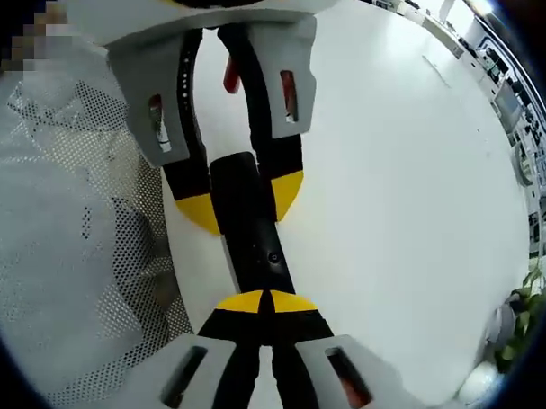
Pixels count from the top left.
How far away from the viewer does the spot at (344, 187) sit (centimetres)? A rough figure will do. Answer: Roughly 16 cm
If I'm looking through this camera, how far away is the spot at (181, 284) (centimetres)? A rough figure will do. Answer: Roughly 13 cm
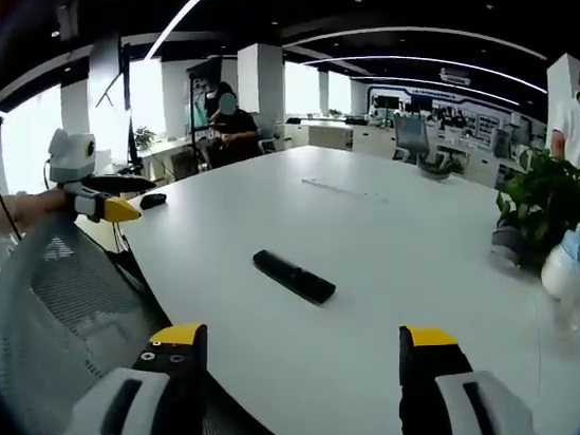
How far away from the viewer does the spot at (395, 53) sit (centimetres)? A rough figure will do. Answer: Roughly 363 cm
If I'm looking through this camera, how far away is the spot at (367, 253) (centimetres)? A rough figure will do. Answer: Roughly 39 cm
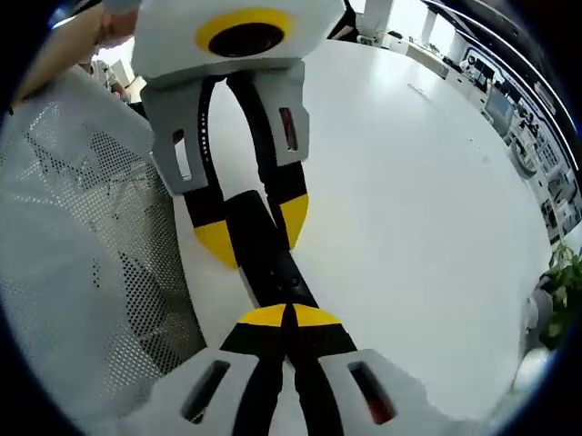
How far away from the viewer does the spot at (390, 193) sit (centimetres)? A rough figure will do. Answer: Roughly 19 cm
If I'm looking through this camera, how far away is the spot at (386, 136) (centimetres)? A rough figure will do. Answer: Roughly 23 cm
